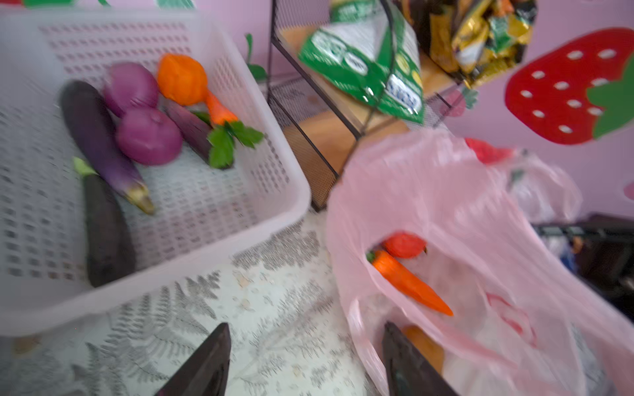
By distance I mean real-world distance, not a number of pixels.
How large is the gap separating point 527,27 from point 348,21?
0.699 feet

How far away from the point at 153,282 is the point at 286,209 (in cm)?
13.1

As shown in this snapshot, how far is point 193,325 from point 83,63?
14.45 inches

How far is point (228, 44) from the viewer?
12.38 inches

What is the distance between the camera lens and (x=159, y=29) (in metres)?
0.324

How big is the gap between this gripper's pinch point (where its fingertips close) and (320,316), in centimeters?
21.7

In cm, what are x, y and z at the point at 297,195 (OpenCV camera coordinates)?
(-1.1, -1.2, 23.9)

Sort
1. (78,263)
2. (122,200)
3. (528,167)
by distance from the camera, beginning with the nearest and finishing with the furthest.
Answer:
(528,167), (78,263), (122,200)

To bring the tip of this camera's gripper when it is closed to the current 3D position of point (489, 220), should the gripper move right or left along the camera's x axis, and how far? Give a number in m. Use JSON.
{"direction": "right", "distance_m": 0.127}

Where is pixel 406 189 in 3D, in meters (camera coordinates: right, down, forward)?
(0.078, -0.013, 0.175)

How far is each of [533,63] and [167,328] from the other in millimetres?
734

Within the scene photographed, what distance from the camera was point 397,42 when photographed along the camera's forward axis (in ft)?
0.699

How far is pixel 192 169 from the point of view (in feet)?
1.084

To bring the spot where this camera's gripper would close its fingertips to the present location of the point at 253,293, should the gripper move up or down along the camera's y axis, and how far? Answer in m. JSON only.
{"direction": "down", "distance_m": 0.053}

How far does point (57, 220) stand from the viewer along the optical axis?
0.230m

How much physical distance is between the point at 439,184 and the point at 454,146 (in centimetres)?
3.7

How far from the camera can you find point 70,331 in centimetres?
23.2

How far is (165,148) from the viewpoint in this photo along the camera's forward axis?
0.286 meters

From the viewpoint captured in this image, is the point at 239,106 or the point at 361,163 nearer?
the point at 361,163

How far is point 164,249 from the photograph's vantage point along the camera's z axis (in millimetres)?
278

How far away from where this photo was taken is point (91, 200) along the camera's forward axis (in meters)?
0.244

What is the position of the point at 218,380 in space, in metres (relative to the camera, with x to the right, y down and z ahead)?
(-0.032, 0.059, 0.081)

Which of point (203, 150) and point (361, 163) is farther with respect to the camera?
point (203, 150)

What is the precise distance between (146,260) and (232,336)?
136mm

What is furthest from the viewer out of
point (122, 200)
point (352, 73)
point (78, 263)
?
point (122, 200)

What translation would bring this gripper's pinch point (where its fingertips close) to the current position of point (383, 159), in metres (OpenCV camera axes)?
(0.068, -0.090, 0.100)
